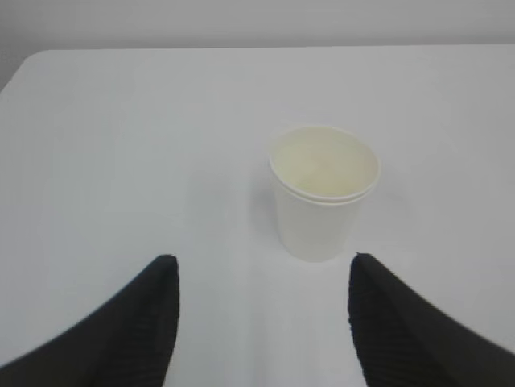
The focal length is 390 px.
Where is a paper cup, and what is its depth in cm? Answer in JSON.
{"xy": [324, 169], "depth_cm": 29.5}
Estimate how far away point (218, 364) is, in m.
0.25
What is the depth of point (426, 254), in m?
0.31
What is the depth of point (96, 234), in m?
0.32
